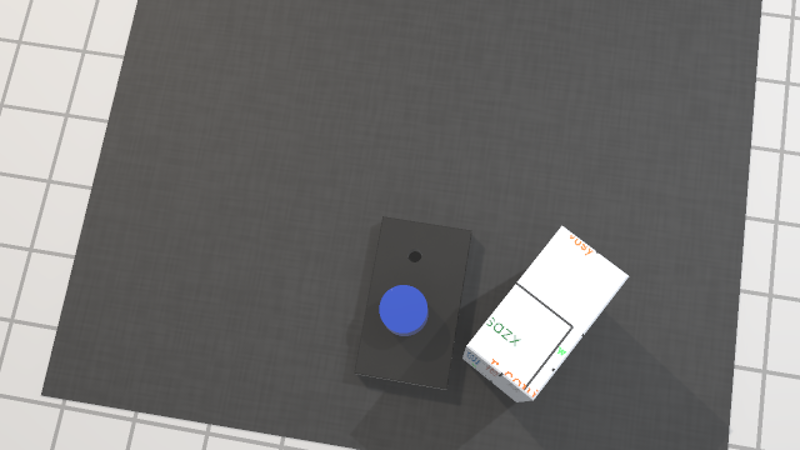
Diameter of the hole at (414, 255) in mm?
7
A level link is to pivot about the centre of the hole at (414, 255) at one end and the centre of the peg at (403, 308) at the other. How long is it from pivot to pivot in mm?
29
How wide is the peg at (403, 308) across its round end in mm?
23
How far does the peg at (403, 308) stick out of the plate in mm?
17
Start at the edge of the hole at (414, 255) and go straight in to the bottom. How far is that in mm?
8
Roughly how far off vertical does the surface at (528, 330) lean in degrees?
90
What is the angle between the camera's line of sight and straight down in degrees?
13
